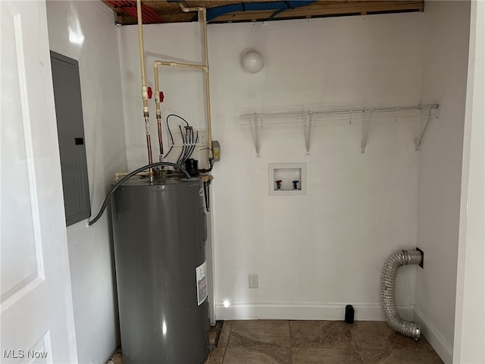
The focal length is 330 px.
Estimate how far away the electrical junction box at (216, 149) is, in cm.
229.3
